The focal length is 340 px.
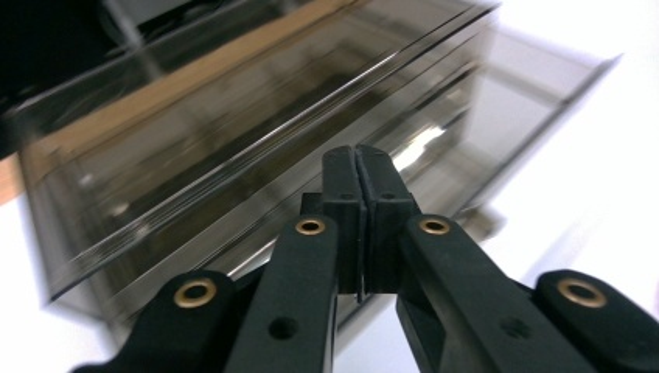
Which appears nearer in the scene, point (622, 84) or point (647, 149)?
point (647, 149)

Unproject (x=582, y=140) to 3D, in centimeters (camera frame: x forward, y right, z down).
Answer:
(24.7, 18.8, -3.3)

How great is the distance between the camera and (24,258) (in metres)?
0.240

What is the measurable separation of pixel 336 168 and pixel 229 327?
0.054m

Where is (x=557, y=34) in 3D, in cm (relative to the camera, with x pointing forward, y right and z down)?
(33.1, 22.8, -15.0)

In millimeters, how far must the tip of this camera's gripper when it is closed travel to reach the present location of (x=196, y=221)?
67

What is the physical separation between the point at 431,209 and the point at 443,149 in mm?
46

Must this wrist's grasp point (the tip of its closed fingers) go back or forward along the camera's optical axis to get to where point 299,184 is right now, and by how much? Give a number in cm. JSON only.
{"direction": "forward", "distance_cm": 4.7}

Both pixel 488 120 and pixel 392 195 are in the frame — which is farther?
pixel 488 120

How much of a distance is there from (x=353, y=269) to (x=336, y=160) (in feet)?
0.110

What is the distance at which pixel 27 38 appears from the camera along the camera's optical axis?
4.322 ft

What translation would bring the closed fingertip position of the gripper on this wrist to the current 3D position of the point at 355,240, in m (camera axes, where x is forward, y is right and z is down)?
(-0.027, -0.004, 0.007)

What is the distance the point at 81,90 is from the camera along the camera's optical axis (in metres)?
0.186

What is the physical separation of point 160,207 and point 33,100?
12.3 centimetres

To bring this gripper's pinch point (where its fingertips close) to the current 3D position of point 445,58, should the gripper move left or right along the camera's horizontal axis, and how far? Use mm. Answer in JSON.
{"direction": "right", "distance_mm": 51}

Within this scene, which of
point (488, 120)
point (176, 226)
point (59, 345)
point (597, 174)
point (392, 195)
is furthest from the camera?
point (488, 120)

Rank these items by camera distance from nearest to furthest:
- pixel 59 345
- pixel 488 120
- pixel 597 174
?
1. pixel 59 345
2. pixel 597 174
3. pixel 488 120

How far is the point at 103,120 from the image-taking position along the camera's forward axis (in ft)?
0.645

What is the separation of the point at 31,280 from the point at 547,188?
0.357 m

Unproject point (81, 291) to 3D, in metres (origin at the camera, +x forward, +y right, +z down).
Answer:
(0.111, -0.082, 0.035)

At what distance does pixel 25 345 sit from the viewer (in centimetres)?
20.1

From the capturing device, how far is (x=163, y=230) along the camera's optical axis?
125 mm

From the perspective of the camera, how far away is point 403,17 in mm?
226

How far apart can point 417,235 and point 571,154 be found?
0.231m

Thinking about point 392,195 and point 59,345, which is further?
point 59,345

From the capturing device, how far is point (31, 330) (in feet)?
0.678

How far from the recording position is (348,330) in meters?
0.186
